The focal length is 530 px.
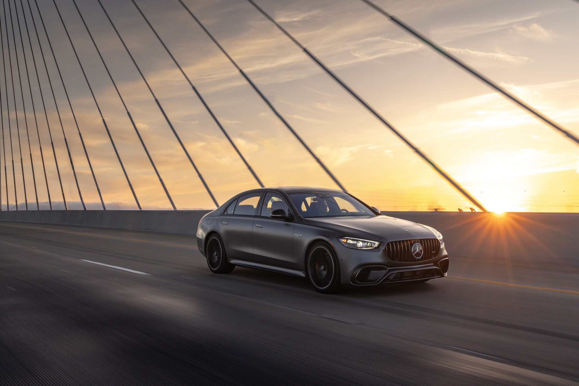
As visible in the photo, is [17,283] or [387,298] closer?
[387,298]

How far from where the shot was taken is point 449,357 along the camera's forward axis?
4.23 m

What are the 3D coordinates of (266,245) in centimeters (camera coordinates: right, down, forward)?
(-35, 82, 817)

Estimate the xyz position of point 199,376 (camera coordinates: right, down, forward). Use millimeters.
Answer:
(-663, 1353, 3871)

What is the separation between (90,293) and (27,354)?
117 inches

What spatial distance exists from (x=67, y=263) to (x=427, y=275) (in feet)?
25.0

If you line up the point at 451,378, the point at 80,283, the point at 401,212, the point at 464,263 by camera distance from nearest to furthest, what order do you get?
1. the point at 451,378
2. the point at 80,283
3. the point at 464,263
4. the point at 401,212

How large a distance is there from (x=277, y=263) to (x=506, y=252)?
5.81 metres

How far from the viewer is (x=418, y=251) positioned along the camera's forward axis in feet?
23.0

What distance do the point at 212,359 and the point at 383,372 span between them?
4.51ft

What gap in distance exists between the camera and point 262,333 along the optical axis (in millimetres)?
5090

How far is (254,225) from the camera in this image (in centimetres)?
853

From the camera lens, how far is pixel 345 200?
28.8 ft

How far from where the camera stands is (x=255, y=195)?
901 centimetres

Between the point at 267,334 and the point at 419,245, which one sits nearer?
the point at 267,334

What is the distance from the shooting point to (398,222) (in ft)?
25.0

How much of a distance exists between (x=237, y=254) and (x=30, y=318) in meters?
3.63

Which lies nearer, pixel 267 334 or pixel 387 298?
pixel 267 334

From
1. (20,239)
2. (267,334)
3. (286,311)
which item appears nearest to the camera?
(267,334)

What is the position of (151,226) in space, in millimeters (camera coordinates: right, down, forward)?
(-6532, 1587, 24812)

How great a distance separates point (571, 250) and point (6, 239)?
1779 cm

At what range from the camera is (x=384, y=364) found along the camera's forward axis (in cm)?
407

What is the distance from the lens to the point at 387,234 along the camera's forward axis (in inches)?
273
